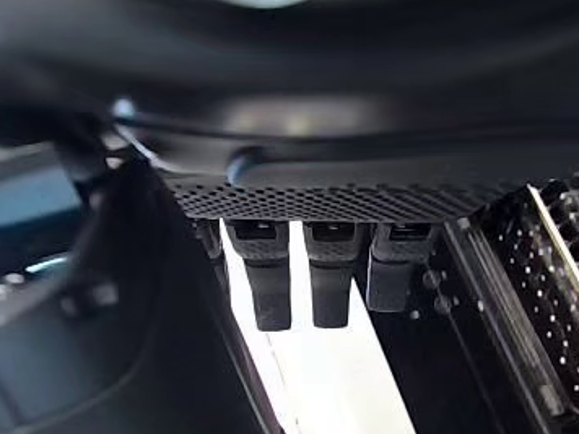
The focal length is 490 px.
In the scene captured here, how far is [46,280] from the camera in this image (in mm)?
49

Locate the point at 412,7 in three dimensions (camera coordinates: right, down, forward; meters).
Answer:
(0.011, -0.018, 0.046)

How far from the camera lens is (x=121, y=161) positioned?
60mm

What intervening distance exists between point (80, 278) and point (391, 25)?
39mm

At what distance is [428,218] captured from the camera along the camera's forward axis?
0.11m

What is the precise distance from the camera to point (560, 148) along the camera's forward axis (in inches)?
2.49

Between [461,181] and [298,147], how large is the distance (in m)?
0.03

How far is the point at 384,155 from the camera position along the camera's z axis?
0.06 m

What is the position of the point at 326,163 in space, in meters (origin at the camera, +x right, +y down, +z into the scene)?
(0.005, -0.007, 0.063)

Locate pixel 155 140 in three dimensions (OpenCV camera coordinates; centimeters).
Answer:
(-1.5, -0.8, 5.9)

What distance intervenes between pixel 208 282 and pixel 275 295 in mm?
101

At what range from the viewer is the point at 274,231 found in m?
0.14

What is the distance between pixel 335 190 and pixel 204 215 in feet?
0.12

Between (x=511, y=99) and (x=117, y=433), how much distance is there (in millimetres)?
57

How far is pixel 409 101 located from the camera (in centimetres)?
5.4

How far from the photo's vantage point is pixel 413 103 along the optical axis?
5.5 centimetres

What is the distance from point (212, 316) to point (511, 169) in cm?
4.6

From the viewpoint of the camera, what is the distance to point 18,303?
48mm
